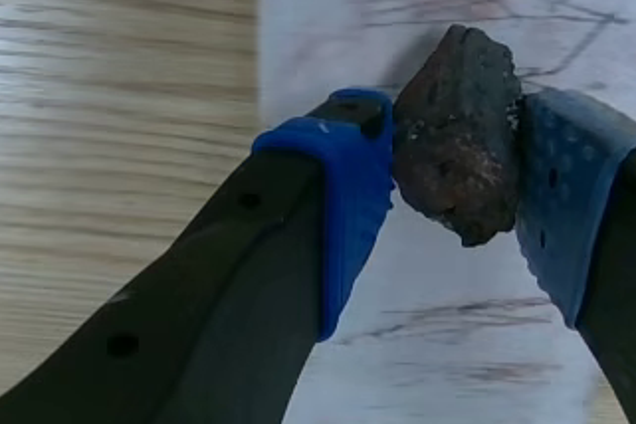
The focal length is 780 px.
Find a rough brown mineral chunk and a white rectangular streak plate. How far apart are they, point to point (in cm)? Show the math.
Rough brown mineral chunk: at (458, 117), depth: about 12.4 cm
White rectangular streak plate: at (371, 30), depth: about 11.6 cm
Offset in the image plane: about 1.9 cm
Depth offset = 12.4 - 11.6 = 0.8 cm
Total distance = sqrt(offset in the image plane^2 + depth offset^2) = sqrt(1.9^2 + 0.8^2) = 2.1 cm
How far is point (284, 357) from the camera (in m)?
0.10
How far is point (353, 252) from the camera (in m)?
0.12
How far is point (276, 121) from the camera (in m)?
0.12
